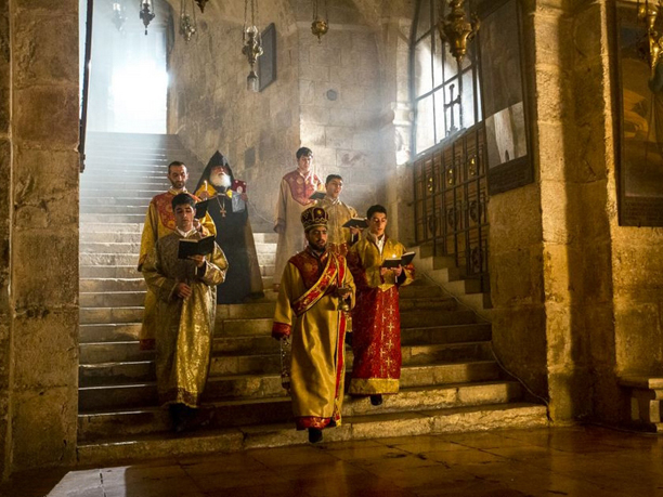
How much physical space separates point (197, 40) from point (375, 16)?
19.1 ft

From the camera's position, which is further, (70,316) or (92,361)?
(92,361)

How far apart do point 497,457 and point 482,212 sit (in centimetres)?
406

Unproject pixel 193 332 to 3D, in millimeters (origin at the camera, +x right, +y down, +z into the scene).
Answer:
(-1038, 635, 5481)

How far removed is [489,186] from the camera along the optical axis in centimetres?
710

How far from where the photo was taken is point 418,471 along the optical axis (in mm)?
4477

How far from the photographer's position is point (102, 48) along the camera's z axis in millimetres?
22247

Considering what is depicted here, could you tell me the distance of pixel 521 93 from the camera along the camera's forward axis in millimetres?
6491

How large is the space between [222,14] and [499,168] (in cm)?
827

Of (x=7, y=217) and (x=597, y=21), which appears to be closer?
(x=7, y=217)

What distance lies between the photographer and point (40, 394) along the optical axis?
16.4 ft

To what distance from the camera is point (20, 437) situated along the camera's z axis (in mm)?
4942

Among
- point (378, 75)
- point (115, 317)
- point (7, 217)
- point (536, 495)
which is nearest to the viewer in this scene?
point (536, 495)

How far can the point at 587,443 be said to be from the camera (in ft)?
17.5

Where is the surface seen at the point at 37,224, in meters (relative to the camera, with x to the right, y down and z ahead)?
(-2.05, -0.17, 5.11)

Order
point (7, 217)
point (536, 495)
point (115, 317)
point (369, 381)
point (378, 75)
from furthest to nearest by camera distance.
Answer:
point (378, 75)
point (115, 317)
point (369, 381)
point (7, 217)
point (536, 495)

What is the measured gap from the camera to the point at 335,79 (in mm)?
10836

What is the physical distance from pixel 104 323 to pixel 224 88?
25.6 ft

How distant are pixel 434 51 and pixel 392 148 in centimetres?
148

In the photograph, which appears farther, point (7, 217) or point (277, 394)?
point (277, 394)

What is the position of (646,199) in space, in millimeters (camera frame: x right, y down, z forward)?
(2685, -416, 6164)

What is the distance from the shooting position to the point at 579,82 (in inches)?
254

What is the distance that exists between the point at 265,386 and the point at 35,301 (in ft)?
6.58
